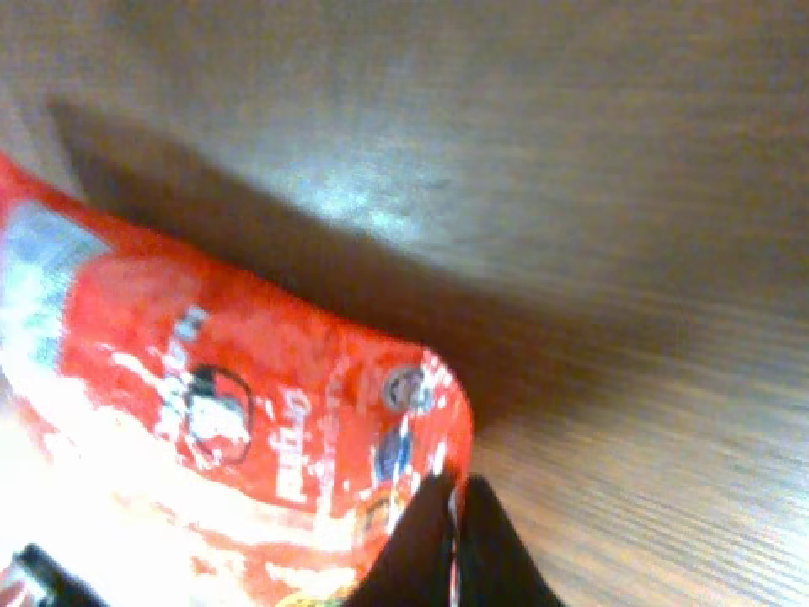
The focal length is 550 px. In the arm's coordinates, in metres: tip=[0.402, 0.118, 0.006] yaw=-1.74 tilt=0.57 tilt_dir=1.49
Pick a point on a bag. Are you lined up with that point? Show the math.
Bag: pixel (262, 422)
Spot straight below the gripper: (488, 459)
Gap right in the picture ≈ -0.035 m
Gap up in the picture ≈ 0.008 m
Picture right, in the arm's axes = (cos(yaw), sin(yaw)) = (cos(-1.74), sin(-1.74)) = (-0.168, -0.986)
Picture up, in the arm's axes = (-sin(yaw), cos(yaw)) = (0.986, -0.168)
Move = gap right * picture right + gap up * picture up = -0.035 * (-0.168, -0.986) + 0.008 * (0.986, -0.168) = (0.014, 0.033) m
Goal = tip + move = (0.402, 0.118) + (0.014, 0.033) = (0.416, 0.151) m
Length of the move = sqrt(0.014^2 + 0.033^2) = 0.036 m
Lined up (within 0.02 m)? 0.036 >= 0.02, so no
